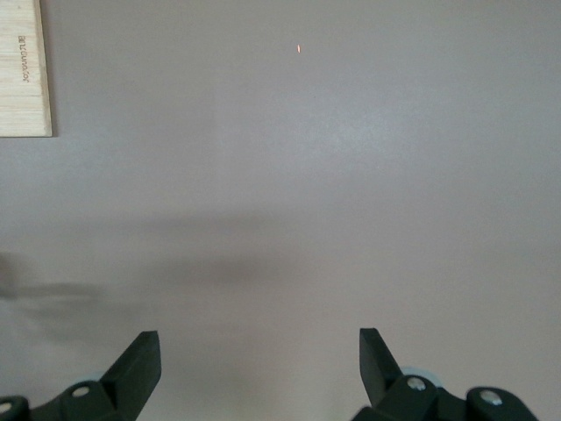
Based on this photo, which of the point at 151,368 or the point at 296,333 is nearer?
the point at 151,368

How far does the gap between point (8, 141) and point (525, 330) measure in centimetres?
95.6

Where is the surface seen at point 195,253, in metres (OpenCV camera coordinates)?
(-0.153, 0.073, 0.592)

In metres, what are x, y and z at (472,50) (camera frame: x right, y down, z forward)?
(0.302, -0.258, 0.536)

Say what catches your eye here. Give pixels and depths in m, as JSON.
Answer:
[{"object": "cutting board", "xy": [22, 70], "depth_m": 0.547}]

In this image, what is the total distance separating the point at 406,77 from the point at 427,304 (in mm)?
386

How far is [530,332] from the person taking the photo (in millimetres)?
593

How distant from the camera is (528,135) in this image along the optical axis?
1.806 ft

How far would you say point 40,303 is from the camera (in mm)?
611

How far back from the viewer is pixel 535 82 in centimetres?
54.0

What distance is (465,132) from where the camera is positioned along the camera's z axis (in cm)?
55.2

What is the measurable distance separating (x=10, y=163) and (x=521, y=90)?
0.861 m

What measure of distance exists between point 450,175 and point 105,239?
0.602m

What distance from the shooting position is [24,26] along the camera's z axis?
0.540 m

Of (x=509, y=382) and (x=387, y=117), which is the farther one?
(x=509, y=382)

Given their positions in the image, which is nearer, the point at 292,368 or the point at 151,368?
the point at 151,368

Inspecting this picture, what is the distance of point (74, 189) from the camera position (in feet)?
1.912

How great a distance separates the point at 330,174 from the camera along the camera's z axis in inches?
22.35
